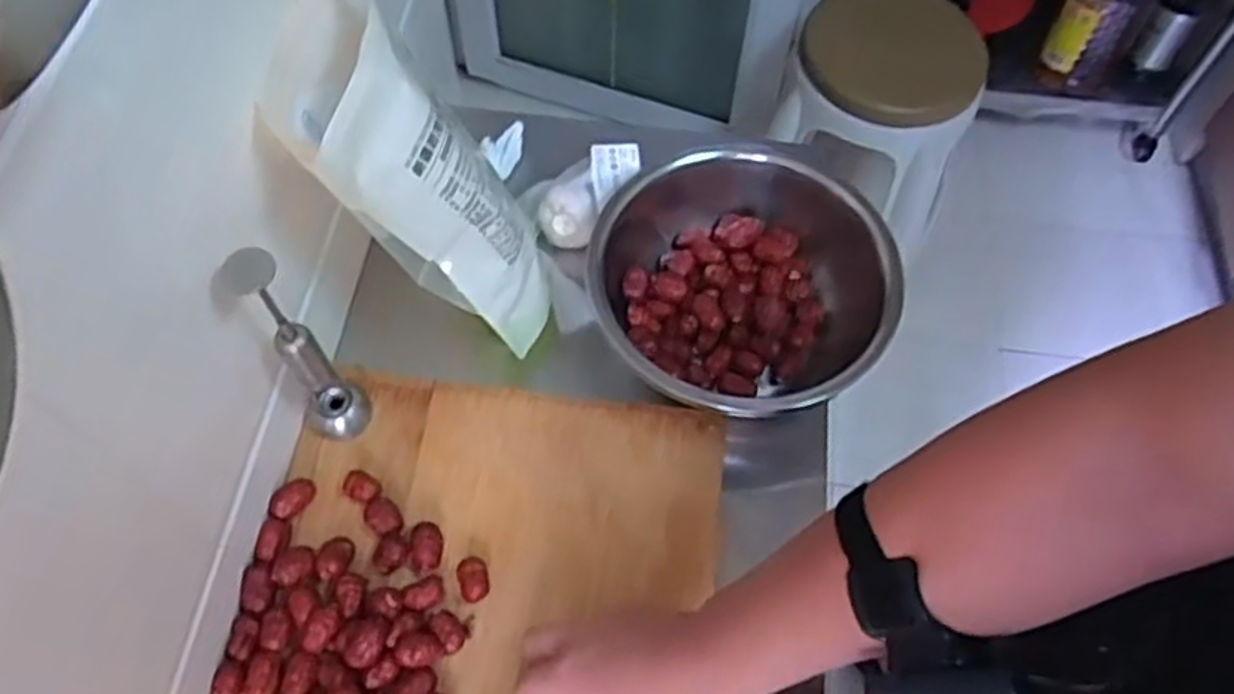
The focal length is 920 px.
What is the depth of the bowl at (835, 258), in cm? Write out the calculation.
Endpoints: (585, 279), (904, 279)
Actual size ≈ 25.2 cm
Size in the image = 904 - 585 = 319 px
Distance = focal length · actual size / size in the image = 920 · 25.2 / 319 = 72.7 cm
